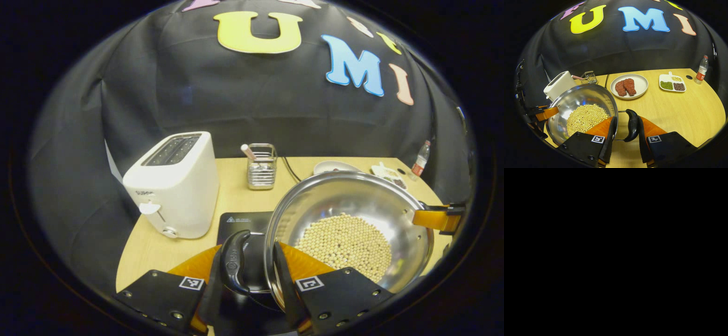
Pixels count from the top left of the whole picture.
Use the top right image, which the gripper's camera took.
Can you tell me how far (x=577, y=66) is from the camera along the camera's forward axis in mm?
575

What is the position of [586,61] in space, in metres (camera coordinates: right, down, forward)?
(-0.246, -0.207, 0.564)

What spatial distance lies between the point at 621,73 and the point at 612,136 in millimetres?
518

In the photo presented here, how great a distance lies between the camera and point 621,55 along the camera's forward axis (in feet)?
1.648

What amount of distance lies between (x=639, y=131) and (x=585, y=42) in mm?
640

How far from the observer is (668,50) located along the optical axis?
0.405 metres

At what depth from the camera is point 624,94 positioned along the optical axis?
35.5cm

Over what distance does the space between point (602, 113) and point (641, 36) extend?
53.9cm

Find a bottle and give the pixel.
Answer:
[701, 70]

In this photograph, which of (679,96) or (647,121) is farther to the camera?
(679,96)

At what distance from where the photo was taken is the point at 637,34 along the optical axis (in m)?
0.383

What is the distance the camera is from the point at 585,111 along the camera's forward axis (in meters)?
0.223

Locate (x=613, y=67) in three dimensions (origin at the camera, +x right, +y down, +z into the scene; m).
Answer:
(-0.019, -0.144, 0.577)

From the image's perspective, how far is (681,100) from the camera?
242mm

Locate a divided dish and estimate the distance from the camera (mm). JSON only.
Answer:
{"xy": [672, 83], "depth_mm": 336}

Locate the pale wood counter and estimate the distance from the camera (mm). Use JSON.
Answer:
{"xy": [681, 109], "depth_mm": 207}

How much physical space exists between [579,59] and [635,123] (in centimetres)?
63.7

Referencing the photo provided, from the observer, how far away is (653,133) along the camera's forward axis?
6.7 centimetres

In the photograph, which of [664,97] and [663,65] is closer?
[664,97]

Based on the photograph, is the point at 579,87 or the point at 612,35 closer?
the point at 579,87
